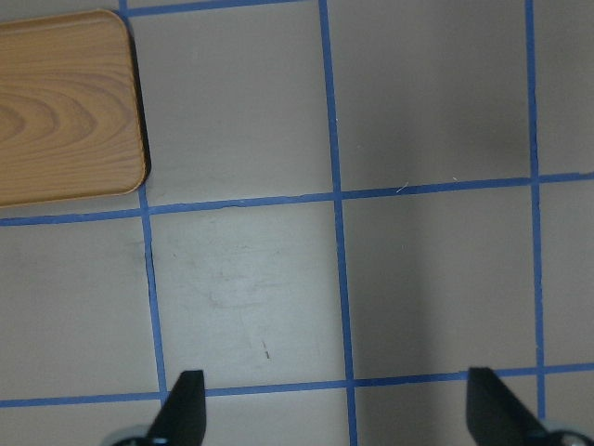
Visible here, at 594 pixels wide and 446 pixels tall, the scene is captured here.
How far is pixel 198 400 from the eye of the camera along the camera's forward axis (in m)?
0.137

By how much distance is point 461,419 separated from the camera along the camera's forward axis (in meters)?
0.546

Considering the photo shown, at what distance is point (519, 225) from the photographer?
52.6 centimetres

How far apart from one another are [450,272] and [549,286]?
0.124m

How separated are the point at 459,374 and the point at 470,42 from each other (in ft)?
1.341

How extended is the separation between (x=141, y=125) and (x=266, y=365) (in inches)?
13.29

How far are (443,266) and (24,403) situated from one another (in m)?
0.568

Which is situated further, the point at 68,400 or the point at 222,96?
the point at 68,400

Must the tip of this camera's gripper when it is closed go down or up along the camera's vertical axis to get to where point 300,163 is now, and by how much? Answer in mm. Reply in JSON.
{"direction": "up", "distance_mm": 131}

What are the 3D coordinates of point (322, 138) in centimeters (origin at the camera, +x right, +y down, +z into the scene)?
(2.6, -10.1, 52.4)

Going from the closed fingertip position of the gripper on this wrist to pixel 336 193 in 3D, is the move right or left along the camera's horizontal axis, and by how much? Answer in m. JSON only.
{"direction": "right", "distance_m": 0.032}

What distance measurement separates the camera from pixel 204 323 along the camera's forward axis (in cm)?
54.4

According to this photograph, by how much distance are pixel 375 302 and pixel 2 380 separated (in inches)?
19.46

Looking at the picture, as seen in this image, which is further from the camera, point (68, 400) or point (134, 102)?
point (68, 400)

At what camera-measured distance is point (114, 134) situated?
1.723 ft

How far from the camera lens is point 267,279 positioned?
0.538 metres

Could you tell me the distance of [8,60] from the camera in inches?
20.55

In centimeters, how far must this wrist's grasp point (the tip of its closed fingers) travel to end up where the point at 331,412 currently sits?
43.1

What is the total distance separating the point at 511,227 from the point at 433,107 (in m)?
0.175

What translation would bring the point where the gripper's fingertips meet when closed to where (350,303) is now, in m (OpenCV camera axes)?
(0.050, 0.043, 0.378)

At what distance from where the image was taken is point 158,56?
520 mm

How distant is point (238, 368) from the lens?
1.797 ft

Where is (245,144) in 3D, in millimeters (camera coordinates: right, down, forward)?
(-68, -95, 526)

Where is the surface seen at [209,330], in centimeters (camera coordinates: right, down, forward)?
(-11.7, 13.7, 54.5)
